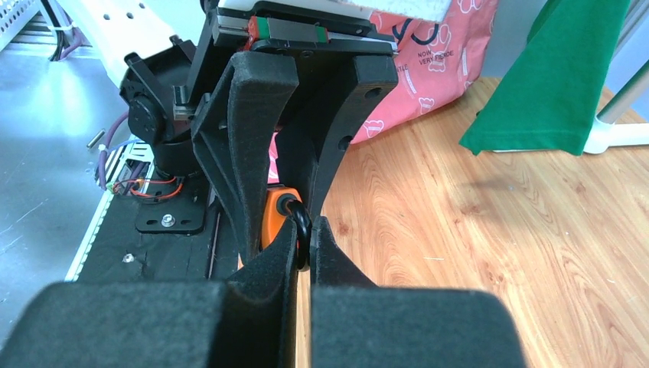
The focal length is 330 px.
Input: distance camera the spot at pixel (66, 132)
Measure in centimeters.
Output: Depth: 43.4cm.
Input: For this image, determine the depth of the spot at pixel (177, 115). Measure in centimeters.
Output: Looks like 17.5cm.
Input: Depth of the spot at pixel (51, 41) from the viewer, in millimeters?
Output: It's 580mm away.
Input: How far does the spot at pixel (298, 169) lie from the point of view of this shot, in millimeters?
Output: Estimated at 178mm.
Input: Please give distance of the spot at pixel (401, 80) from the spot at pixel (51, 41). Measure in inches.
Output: Around 24.2in.
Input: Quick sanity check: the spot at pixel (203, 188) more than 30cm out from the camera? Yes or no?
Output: yes
